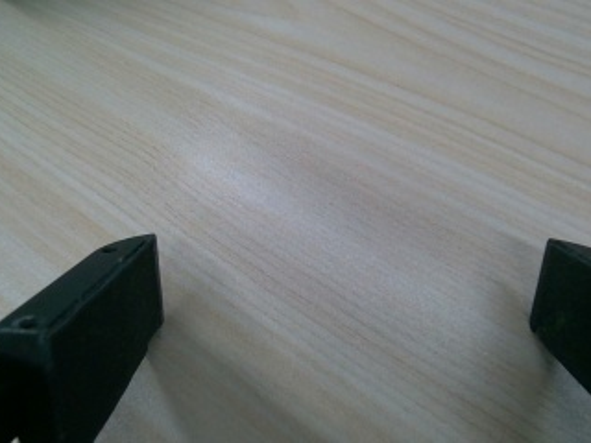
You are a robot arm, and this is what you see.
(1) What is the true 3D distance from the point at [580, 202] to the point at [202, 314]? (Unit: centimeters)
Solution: 11cm
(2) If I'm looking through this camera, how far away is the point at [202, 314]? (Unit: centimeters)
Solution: 10cm
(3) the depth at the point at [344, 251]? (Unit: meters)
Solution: 0.11m
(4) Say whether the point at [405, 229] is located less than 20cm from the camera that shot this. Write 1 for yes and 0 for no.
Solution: 1
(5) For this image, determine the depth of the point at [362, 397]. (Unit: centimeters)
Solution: 9cm
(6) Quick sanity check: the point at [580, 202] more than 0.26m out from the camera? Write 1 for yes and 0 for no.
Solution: 0
